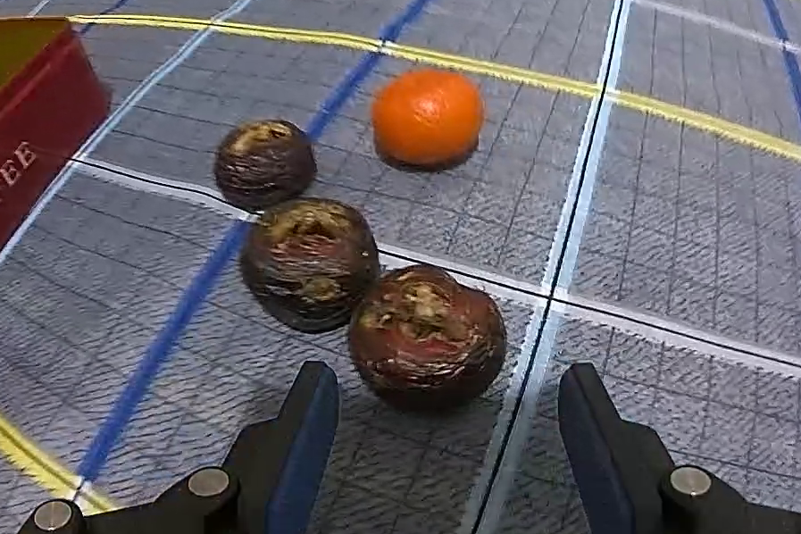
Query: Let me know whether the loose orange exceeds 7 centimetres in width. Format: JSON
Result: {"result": false}
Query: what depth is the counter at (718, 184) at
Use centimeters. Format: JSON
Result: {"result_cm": 19.3}
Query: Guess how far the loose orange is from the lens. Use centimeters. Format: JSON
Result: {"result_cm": 17.7}
